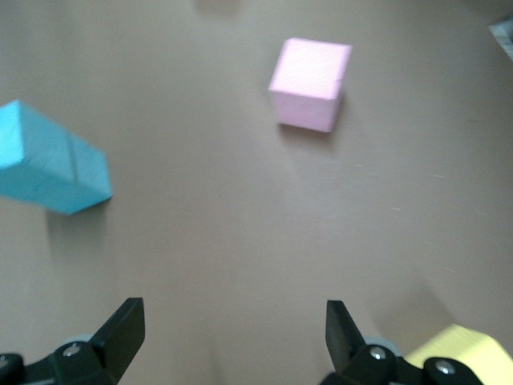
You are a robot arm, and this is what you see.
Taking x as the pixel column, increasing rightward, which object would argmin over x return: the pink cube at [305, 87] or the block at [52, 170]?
the block

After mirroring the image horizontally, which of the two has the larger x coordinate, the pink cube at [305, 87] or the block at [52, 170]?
the block

